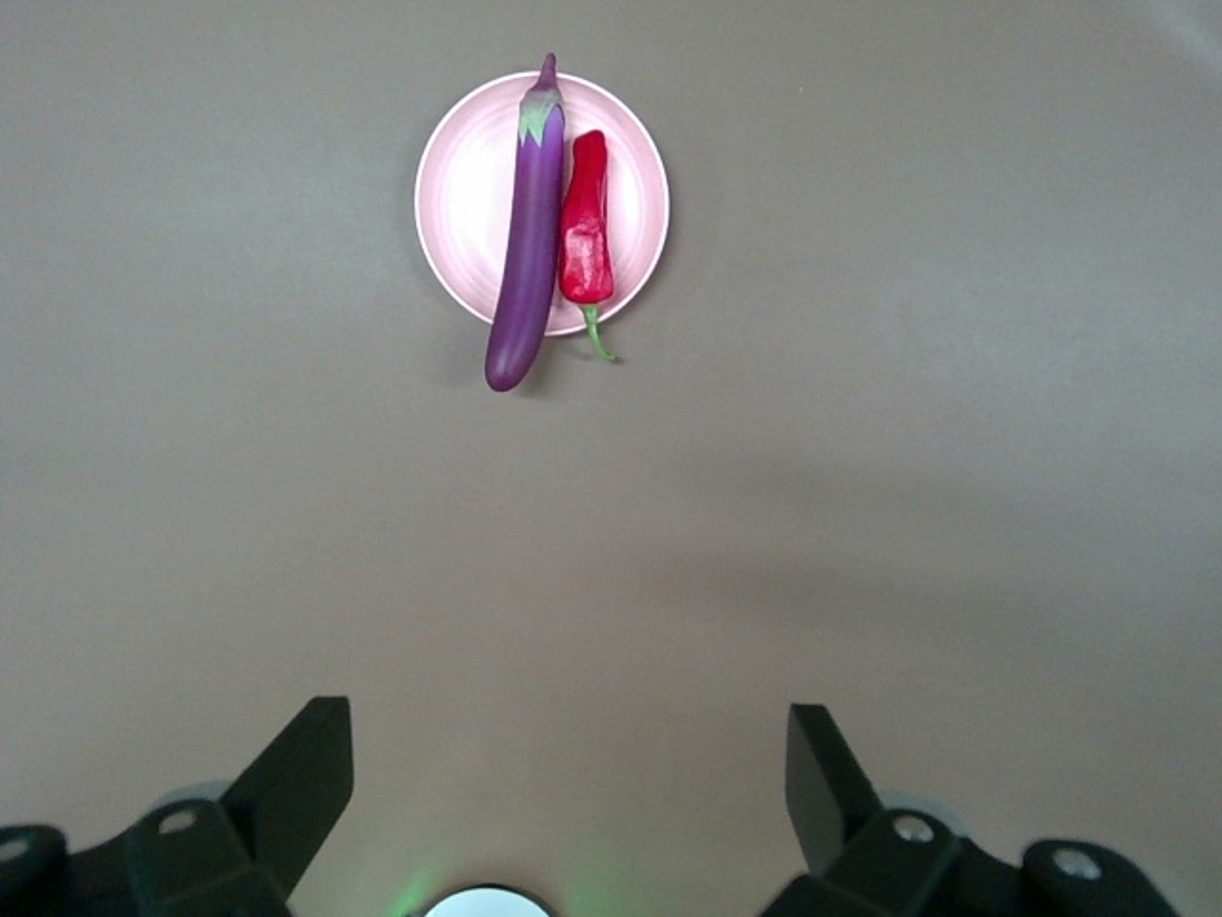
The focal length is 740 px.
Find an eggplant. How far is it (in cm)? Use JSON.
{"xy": [531, 253], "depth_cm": 54.7}
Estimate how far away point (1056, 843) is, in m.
0.10
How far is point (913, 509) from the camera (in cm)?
64.5
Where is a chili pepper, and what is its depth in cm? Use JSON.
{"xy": [587, 281], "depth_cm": 56.2}
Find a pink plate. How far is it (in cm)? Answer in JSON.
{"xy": [464, 180], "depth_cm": 59.1}
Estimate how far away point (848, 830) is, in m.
0.11
